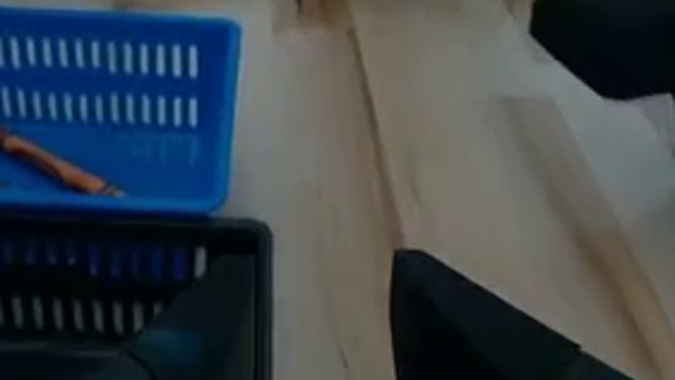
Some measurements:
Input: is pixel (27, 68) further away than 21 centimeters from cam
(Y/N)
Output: Y
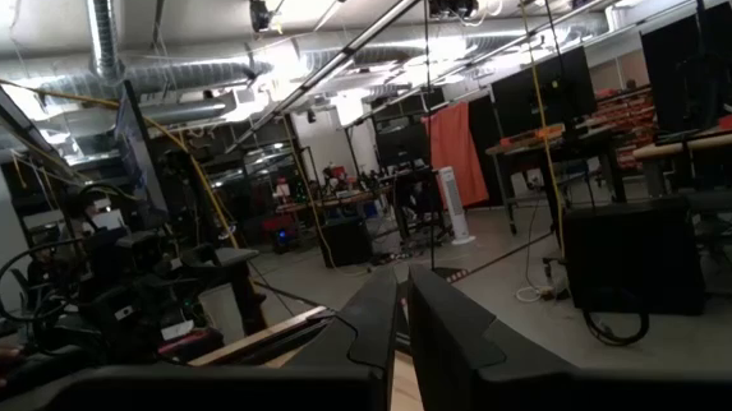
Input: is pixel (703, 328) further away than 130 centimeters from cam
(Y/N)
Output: Y
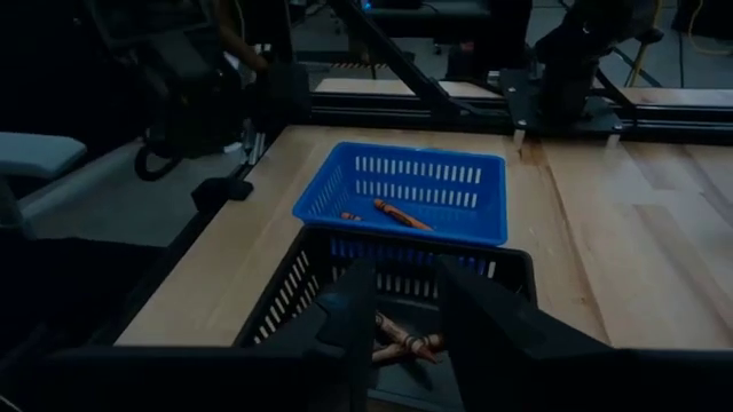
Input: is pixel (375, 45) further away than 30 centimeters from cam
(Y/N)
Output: Y
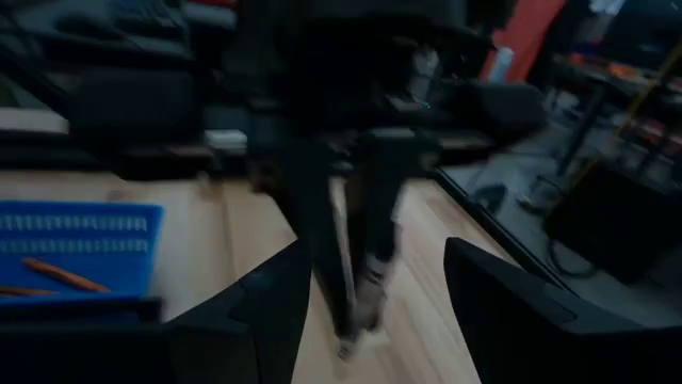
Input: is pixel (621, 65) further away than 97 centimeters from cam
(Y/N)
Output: Y
